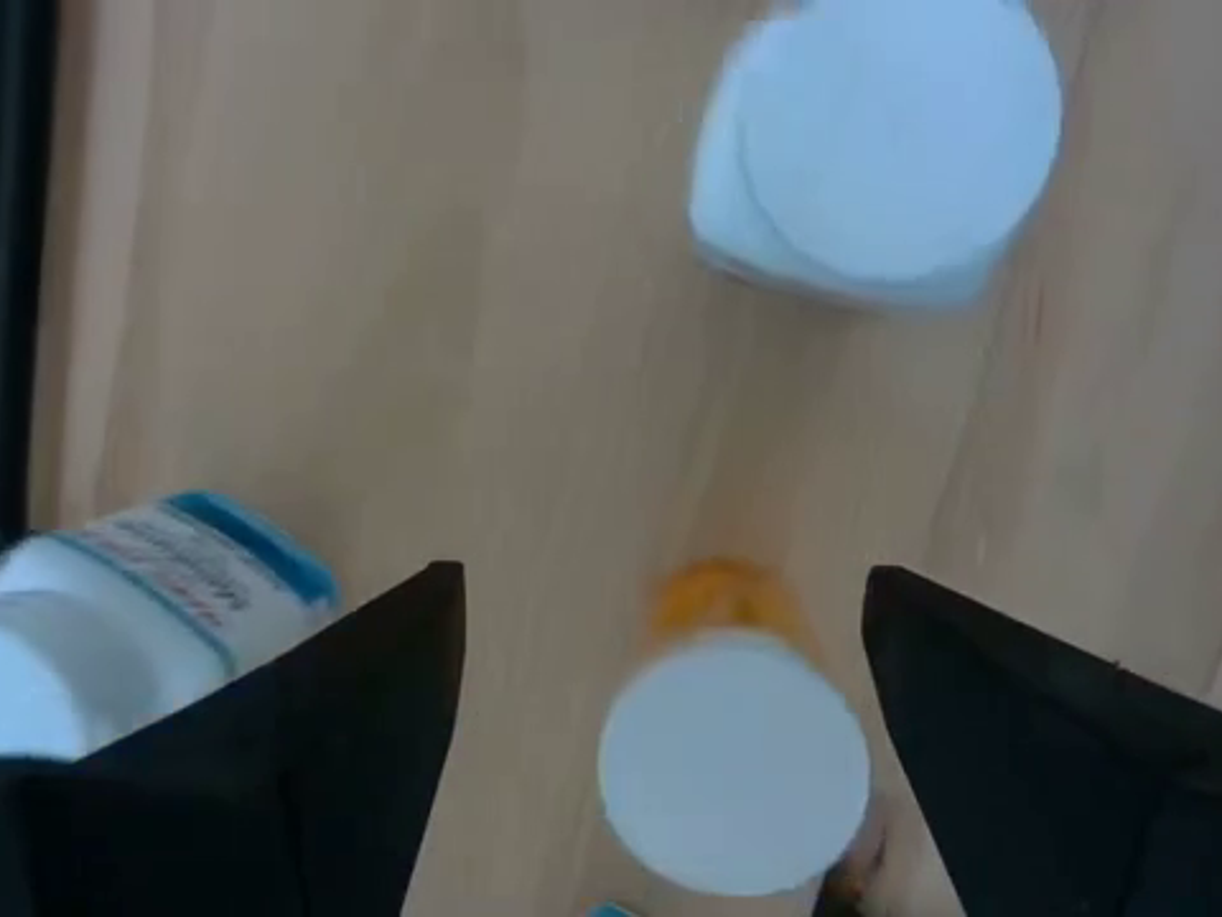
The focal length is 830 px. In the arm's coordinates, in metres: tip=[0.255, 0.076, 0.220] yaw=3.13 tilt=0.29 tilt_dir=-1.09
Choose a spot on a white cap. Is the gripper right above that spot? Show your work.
White cap: pixel (734, 742)
Spot straight below the gripper: (702, 511)
Error right in the image ~ 0.007 m
Error up in the image ~ -0.028 m
Image right, in the arm's axes = (cos(yaw), sin(yaw)) = (cos(3.13), sin(3.13)) = (-1.000, 0.012)
Image up, in the arm's axes = (-sin(yaw), cos(yaw)) = (-0.012, -1.000)
Move = error right * image right + error up * image up = 0.007 * (-1.000, 0.012) + (-0.028) * (-0.012, -1.000) = (-0.007, 0.028) m
New position = tip + move = (0.255, 0.076) + (-0.007, 0.028) = (0.248, 0.104) m
Length of the move = sqrt((-0.007)**2 + 0.028**2) = 0.029 m
Lined up (within 0.02 m)? 0.029 >= 0.02, so no
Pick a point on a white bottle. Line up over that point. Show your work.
White bottle: pixel (133, 607)
Spot straight below the gripper: (702, 511)
Error right in the image ~ -0.103 m
Error up in the image ~ -0.011 m
Image right, in the arm's axes = (cos(yaw), sin(yaw)) = (cos(3.13), sin(3.13)) = (-1.000, 0.012)
Image up, in the arm's axes = (-sin(yaw), cos(yaw)) = (-0.012, -1.000)
Move = error right * image right + error up * image up = -0.103 * (-1.000, 0.012) + (-0.011) * (-0.012, -1.000) = (0.103, 0.010) m
New position = tip + move = (0.255, 0.076) + (0.103, 0.010) = (0.358, 0.086) m
Length of the move = sqrt(0.103**2 + 0.010**2) = 0.103 m
Lined up before moving (within 0.02 m)? 0.103 >= 0.02, so no
